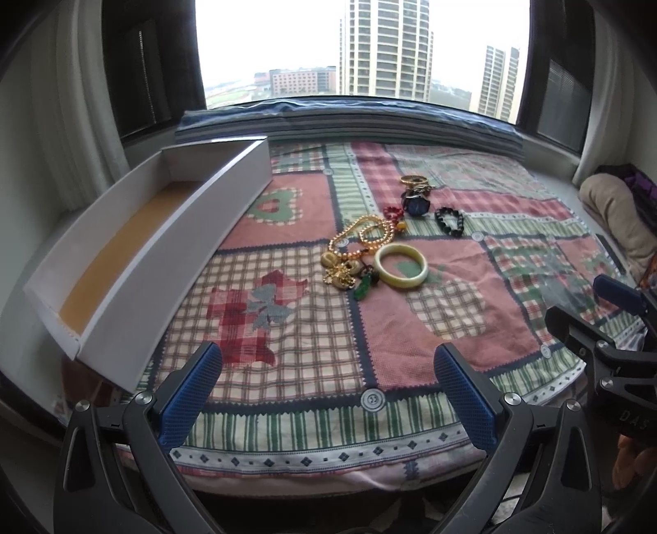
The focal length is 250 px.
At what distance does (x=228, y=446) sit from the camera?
18.0 centimetres

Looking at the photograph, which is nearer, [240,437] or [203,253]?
[240,437]

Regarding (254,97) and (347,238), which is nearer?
(347,238)

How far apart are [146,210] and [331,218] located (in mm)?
424

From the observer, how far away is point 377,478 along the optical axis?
17.0cm

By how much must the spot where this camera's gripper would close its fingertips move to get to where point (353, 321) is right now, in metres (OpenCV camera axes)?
(0.031, 0.022, 0.157)

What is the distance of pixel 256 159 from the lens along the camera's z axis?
43.4 centimetres

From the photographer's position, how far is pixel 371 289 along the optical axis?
320 mm

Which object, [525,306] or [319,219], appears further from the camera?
[319,219]

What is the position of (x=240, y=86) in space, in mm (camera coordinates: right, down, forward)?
(-296, -636, 661)

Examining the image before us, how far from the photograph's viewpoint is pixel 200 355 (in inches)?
3.58

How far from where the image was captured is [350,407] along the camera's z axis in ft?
0.692

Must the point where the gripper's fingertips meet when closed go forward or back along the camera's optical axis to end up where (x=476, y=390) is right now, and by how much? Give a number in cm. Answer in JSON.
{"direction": "back", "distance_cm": 6.0}

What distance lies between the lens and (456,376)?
85mm

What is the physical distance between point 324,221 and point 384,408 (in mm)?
302

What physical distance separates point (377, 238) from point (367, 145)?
403 millimetres

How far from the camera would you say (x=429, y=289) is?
1.034 feet

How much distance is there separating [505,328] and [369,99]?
2.464 feet

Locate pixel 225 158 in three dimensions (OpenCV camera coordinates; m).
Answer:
(-0.214, -0.241, 0.470)

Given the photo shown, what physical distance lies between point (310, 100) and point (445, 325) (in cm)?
72.3

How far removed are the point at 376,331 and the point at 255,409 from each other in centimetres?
15.4

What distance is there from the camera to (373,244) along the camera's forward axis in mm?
376

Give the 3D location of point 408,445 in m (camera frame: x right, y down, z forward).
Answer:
(0.076, 0.161, 0.187)

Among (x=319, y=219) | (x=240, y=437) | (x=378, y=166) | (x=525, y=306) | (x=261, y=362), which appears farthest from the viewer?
(x=378, y=166)

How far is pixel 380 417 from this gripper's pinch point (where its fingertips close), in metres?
0.135

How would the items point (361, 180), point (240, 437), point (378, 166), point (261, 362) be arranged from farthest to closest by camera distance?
point (378, 166) → point (361, 180) → point (261, 362) → point (240, 437)

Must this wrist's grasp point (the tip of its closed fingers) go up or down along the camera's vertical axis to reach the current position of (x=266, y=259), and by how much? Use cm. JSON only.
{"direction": "up", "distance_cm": 5.3}
